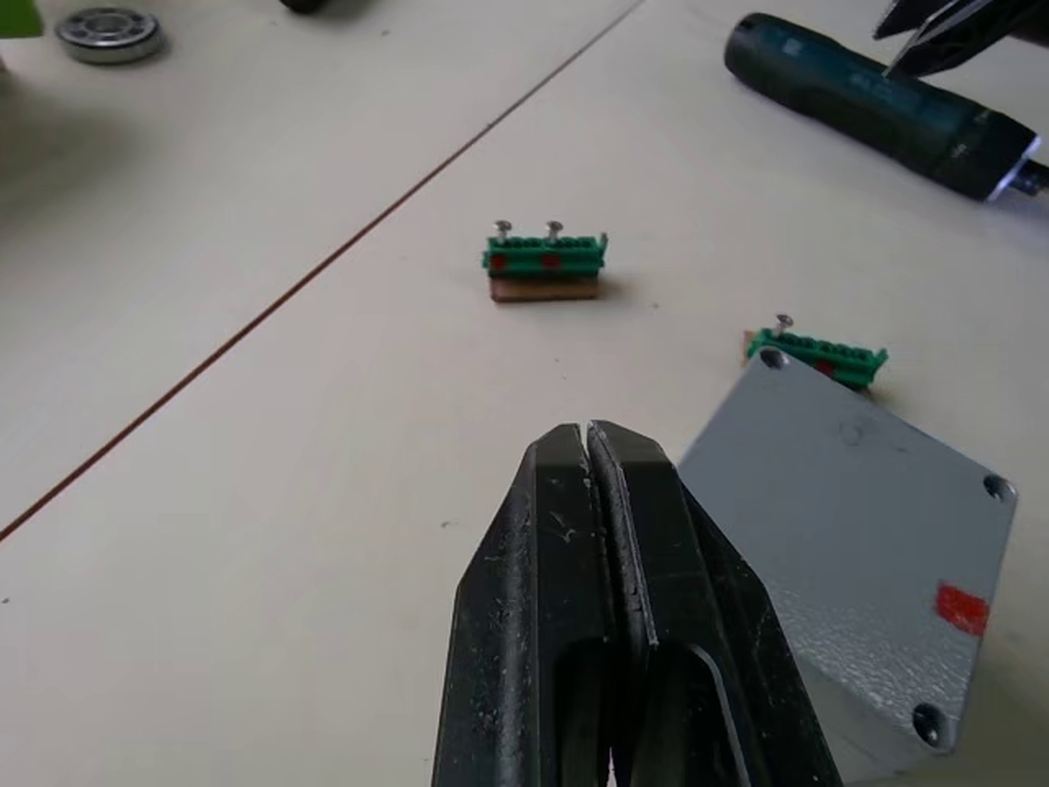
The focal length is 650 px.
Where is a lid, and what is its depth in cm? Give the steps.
Location: (869, 491)
Edge pixels: (776, 350), (966, 702)
Apparent size = sqrt((966 - 776)^2 + (702 - 350)^2) = 400 px
True size ≈ 9.3 cm
Distance from the camera = focal length * true size / apparent size = 650 * 9.3 / 400 = 15.1 cm
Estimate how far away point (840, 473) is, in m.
0.16
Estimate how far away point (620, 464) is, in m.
0.08
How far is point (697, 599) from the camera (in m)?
0.06
